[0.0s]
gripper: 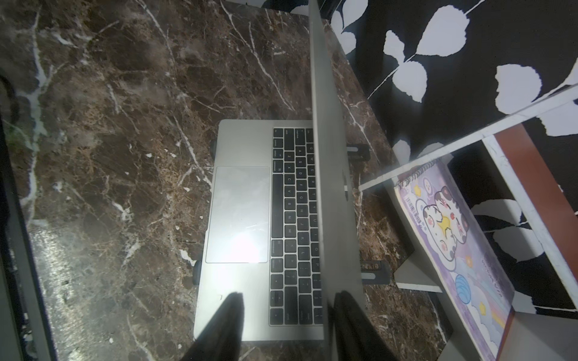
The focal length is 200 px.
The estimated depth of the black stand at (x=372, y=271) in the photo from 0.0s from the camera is 26.5 cm.
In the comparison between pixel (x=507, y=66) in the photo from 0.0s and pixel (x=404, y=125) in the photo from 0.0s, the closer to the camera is pixel (x=507, y=66) in the photo from 0.0s.
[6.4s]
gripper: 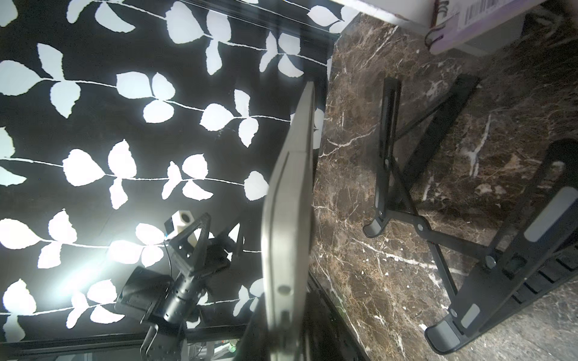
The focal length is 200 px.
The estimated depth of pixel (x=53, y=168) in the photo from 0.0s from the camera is 24.4 cm.
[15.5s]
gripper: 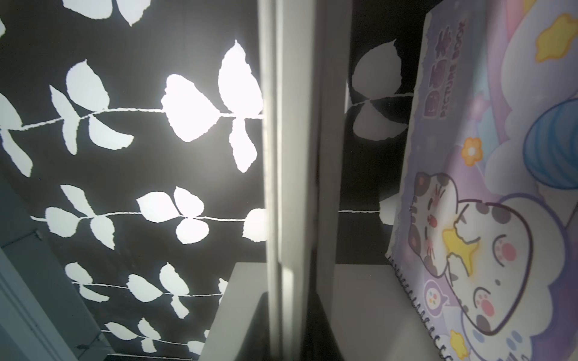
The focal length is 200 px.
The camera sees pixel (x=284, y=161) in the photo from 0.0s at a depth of 33.5 cm.
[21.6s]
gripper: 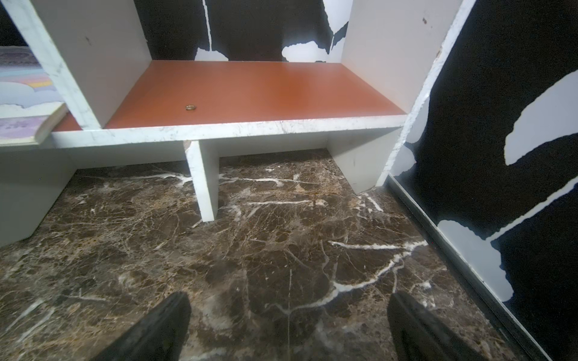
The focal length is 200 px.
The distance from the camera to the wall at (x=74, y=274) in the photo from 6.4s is 60.9 cm.
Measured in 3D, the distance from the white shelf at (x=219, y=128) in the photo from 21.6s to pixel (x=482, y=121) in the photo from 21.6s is 31.4 cm.
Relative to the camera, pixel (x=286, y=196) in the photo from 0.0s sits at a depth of 31.7 cm.
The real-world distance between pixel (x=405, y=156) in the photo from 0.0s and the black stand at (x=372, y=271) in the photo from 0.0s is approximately 42.9 cm.
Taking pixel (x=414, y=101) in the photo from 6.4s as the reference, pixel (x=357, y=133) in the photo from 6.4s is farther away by 15.1 cm.
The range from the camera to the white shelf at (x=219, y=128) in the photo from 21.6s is 14.8 cm.
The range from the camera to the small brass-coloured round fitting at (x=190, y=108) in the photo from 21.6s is 15.6 cm.
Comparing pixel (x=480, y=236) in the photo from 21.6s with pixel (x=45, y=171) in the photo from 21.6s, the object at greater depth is pixel (x=480, y=236) in the photo from 21.6s.
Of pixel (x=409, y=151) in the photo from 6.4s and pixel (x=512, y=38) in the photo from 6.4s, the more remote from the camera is pixel (x=409, y=151) in the photo from 6.4s.
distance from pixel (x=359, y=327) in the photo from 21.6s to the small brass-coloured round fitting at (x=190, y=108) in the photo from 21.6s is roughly 21.8 cm
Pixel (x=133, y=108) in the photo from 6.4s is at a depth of 59.1 cm.
